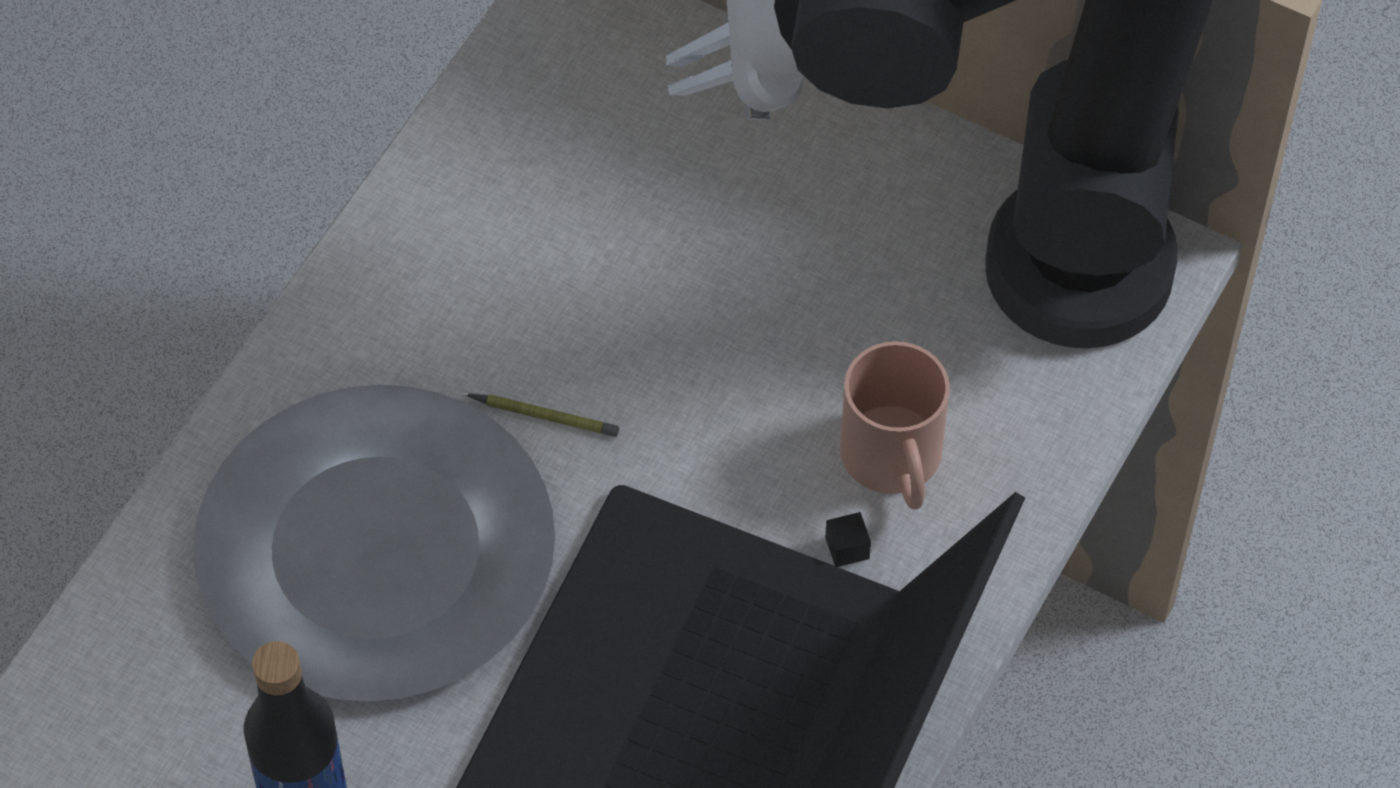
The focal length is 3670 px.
Q1. Q: distance between the block @ (848, 539) and the bottle @ (290, 726)?
[A] 0.69 m
[B] 0.30 m
[C] 0.20 m
[D] 0.46 m
A1. D

Q2. What distance separates the pen @ (546, 414) from the camera?
[A] 11.60 m
[B] 5.59 m
[C] 2.69 m
A2. C

Q3. Let me check the distance from the mug @ (894, 419) to the pen @ (546, 414).
[A] 0.26 m
[B] 0.12 m
A3. A

Q4. Estimate depth: point (721, 88).
[A] 0.68 m
[B] 5.85 m
[C] 2.86 m
[D] 1.39 m
A4. C

Q5. distance from camera to the block @ (848, 539)?
[A] 5.21 m
[B] 2.62 m
[C] 1.32 m
A5. B

Q6. So how far is point (461, 536) from point (623, 688)?
[A] 0.09 m
[B] 0.62 m
[C] 0.33 m
[D] 0.17 m
A6. D

Q7. What distance separates point (721, 88) from point (1110, 207)?
[A] 0.40 m
[B] 0.58 m
A7. A

